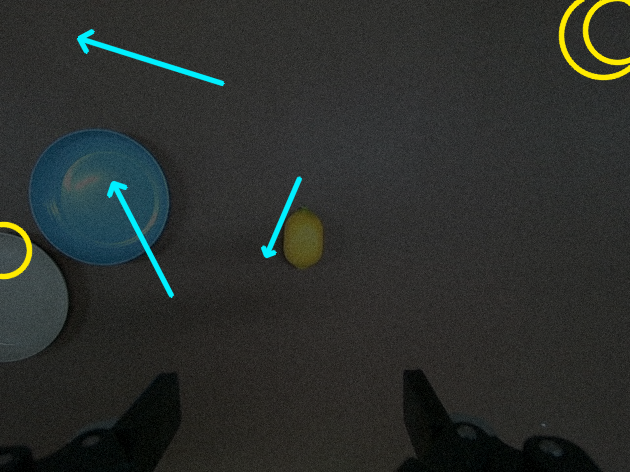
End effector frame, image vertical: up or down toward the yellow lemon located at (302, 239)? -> up
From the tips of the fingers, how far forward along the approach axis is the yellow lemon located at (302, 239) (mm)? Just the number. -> 381
